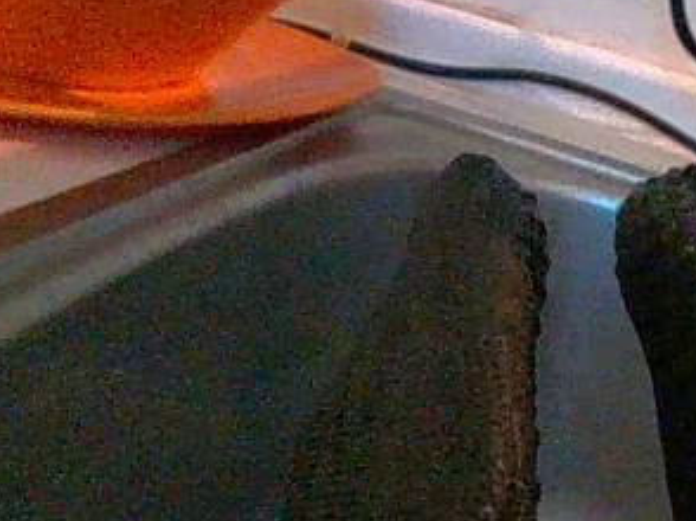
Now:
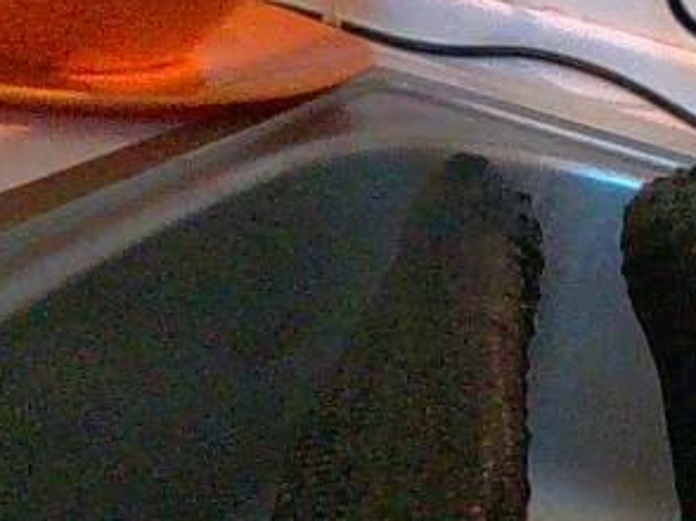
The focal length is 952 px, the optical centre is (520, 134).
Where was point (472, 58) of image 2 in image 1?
[479, 80]
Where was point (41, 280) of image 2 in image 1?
[45, 302]
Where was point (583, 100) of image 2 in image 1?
[589, 126]
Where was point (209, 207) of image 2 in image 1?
[214, 228]
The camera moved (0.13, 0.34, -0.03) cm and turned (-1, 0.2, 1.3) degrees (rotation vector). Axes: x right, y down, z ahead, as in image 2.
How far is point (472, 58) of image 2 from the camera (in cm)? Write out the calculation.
In image 1: (479, 80)
Lens distortion: small
Corrected for the turn = (479, 80) rotated by (1, -0.2, -1.3) degrees = (474, 64)
Shift in y = 64 - 58 = 6 px, too small to triangulate
Depth by eye ≈ 48.7 cm
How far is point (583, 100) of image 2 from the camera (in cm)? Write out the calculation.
In image 1: (589, 126)
Lens distortion: small
Corrected for the turn = (589, 126) rotated by (1, -0.2, -1.3) degrees = (585, 108)
Shift in y = 108 - 100 = 8 px, too small to triangulate
Depth by eye ≈ 46.8 cm
